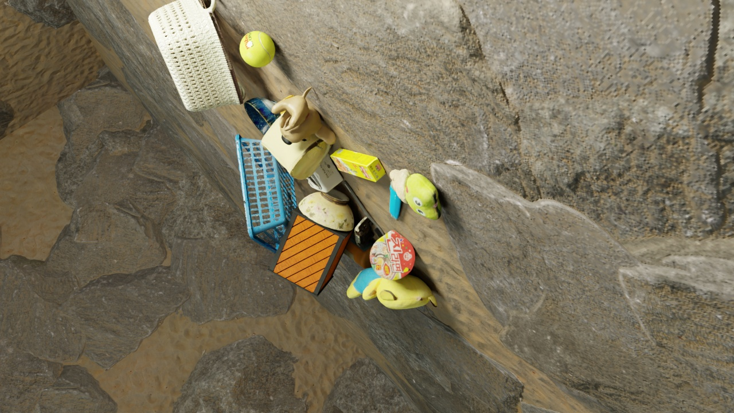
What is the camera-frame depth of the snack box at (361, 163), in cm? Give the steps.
Edge pixels: (330, 155), (385, 173)
Actual span across the line of sight ≈ 11.6 cm
Span in the image = √((385 - 330)² + (173 - 155)²) = 58 px
Focal length ≈ 530 px
Distance from the camera = focal length × actual span / span in the image = 530 × 11.6 / 58 = 106.0 cm
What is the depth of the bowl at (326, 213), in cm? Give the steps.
Edge pixels: (300, 201), (353, 228)
Actual span across the line of sight ≈ 14.4 cm
Span in the image = √((353 - 300)² + (228 - 201)²) = 59 px
Distance from the camera = focal length × actual span / span in the image = 530 × 14.4 / 59 = 129.4 cm
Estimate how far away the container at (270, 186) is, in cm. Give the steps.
Edge pixels: (258, 140), (273, 252)
Actual span across the line of sight ≈ 30.1 cm
Span in the image = √((273 - 258)² + (252 - 140)²) = 113 px
Distance from the camera = focal length × actual span / span in the image = 530 × 30.1 / 113 = 141.2 cm
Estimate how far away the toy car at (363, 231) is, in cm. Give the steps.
Edge pixels: (365, 216), (365, 249)
Actual span across the line of sight ≈ 8.0 cm
Span in the image = 249 - 216 = 33 px
Distance from the camera = focal length × actual span / span in the image = 530 × 8.0 / 33 = 128.5 cm
